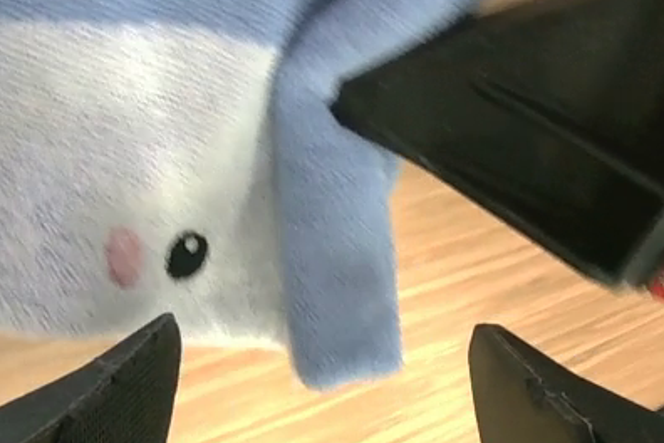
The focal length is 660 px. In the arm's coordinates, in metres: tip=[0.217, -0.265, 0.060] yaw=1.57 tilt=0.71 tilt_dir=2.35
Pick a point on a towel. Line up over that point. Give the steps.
Towel: at (83, 52)
Going straight down, the gripper lands at: (299, 307)
Offset right in the image ≈ -0.039 m
Offset up in the image ≈ 0.061 m
Image right, in the arm's axes = (cos(yaw), sin(yaw)) = (cos(1.57), sin(1.57)) = (0.001, 1.000)
Image up, in the arm's axes = (-sin(yaw), cos(yaw)) = (-1.000, 0.001)
Move = offset right · image right + offset up · image up = -0.039 · (0.001, 1.000) + 0.061 · (-1.000, 0.001) = (-0.061, -0.039) m
New position = tip + move = (0.217, -0.265) + (-0.061, -0.039) = (0.156, -0.304) m
Distance to move = √((-0.061)² + (-0.039)²) = 0.072 m
Lined up to begin with (within 0.02 m)? 0.072 ≥ 0.02, so no
